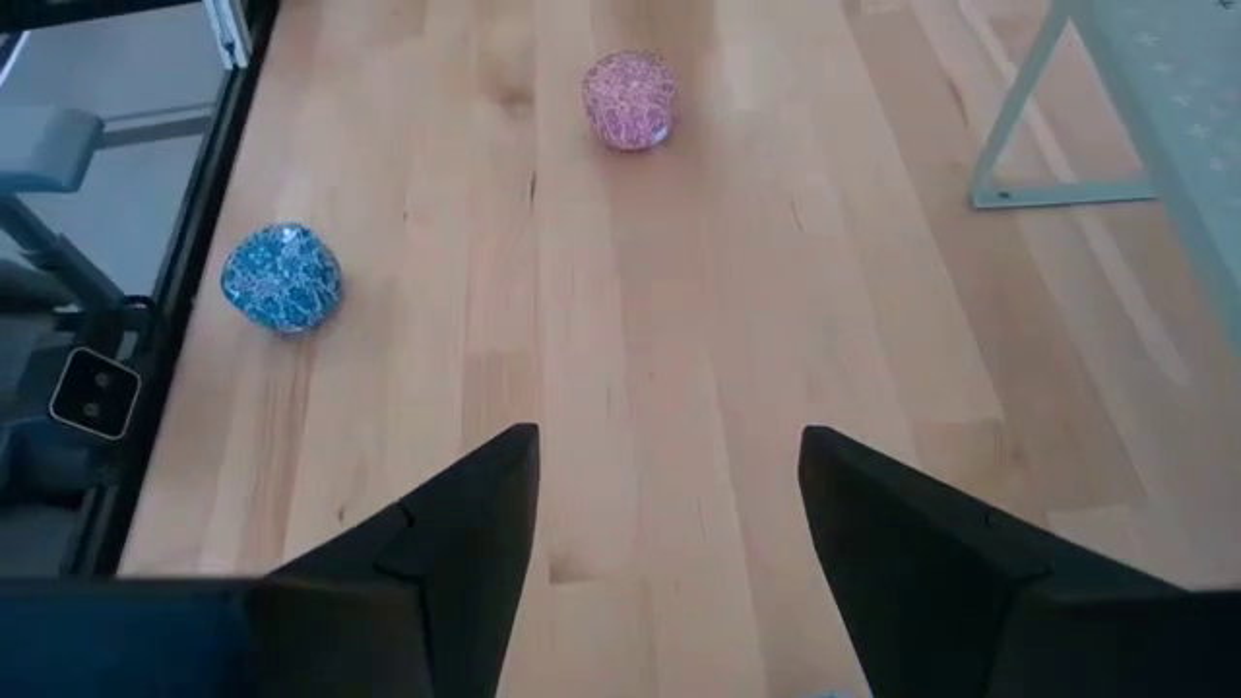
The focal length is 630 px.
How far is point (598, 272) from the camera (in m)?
0.384
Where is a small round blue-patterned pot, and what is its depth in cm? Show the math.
Pixel: (282, 268)
Edge pixels: (244, 240), (322, 318)
Apparent span = sqrt((322 - 244)**2 + (318 - 240)**2) = 110 px
Actual span ~ 6.5 cm
Distance from the camera = focal length * actual span / apparent span = 630 * 6.5 / 110 = 37.2 cm
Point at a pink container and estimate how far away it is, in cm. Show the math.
Pixel: (631, 80)
Edge pixels: (629, 51), (629, 150)
Apparent span = 150 - 51 = 99 px
Actual span ~ 6.4 cm
Distance from the camera = focal length * actual span / apparent span = 630 * 6.4 / 99 = 40.7 cm
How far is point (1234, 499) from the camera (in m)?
0.283
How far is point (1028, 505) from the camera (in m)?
0.293
